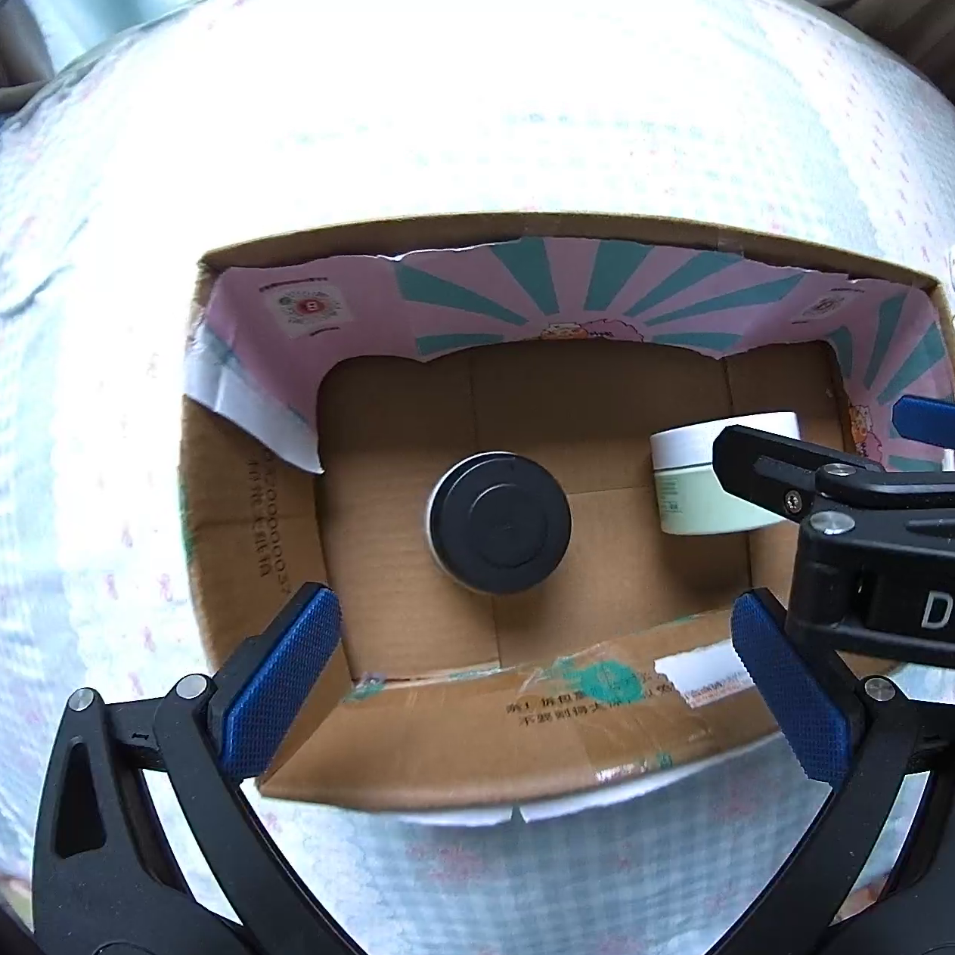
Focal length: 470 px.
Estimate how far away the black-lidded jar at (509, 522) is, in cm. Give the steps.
Actual size ≈ 5.3 cm
Edge pixels: (425, 522), (570, 522)
Size in pixels = 570 - 425 = 145 px
Distance from the camera = focal length * actual size / size in pixels = 470 * 5.3 / 145 = 17.2 cm
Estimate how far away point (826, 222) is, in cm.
25.8
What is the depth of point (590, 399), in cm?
22.0
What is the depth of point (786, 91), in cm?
27.1
